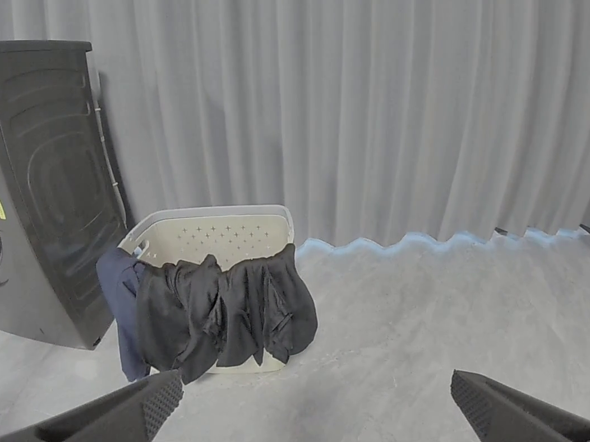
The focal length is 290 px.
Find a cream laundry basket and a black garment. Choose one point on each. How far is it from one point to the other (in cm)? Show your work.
Cream laundry basket: pixel (247, 232), depth: about 76.5 cm
Black garment: pixel (202, 316), depth: about 50.6 cm
Difference in the image plane: about 15.3 cm
Depth difference = 76.5 - 50.6 = 25.9 cm
Distance = sqrt(difference in the image plane^2 + depth difference^2) = sqrt(15.3^2 + 25.9^2) = 30.1 cm
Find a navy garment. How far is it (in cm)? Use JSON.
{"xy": [119, 271], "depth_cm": 48.7}
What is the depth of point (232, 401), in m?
0.622
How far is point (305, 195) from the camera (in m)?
1.075
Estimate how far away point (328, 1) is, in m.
0.759
